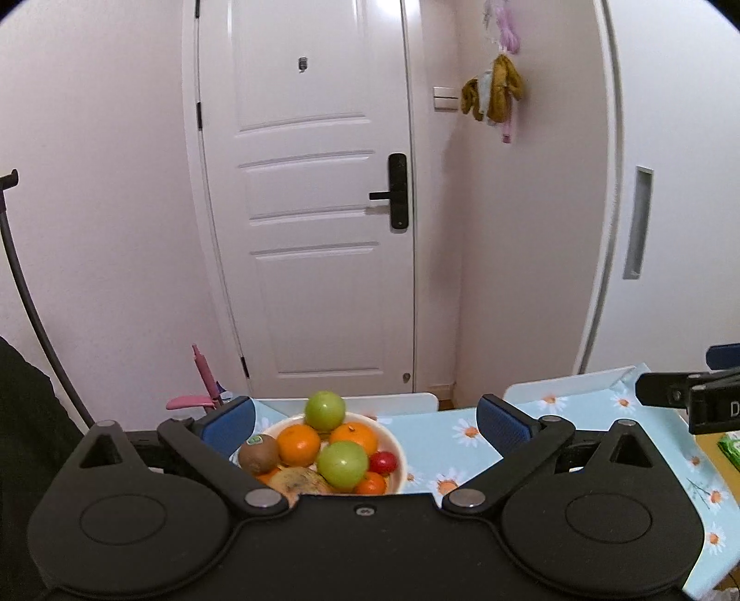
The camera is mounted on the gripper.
The actual distance between the spot at column 305, row 444 and the spot at column 488, row 63 is close to 101 cm.
In this photo, of the spot at column 506, row 226 and the spot at column 305, row 444, the one closer to the camera is the spot at column 305, row 444.
Seen from the camera, of the spot at column 488, row 63 and the spot at column 336, row 433 the further one is the spot at column 488, row 63.
The depth of the spot at column 375, row 217 is 124 cm.
From where the picture was taken, the spot at column 257, row 78 is about 99 cm away.
The spot at column 304, row 267 lies at roughly 133 cm from the camera.
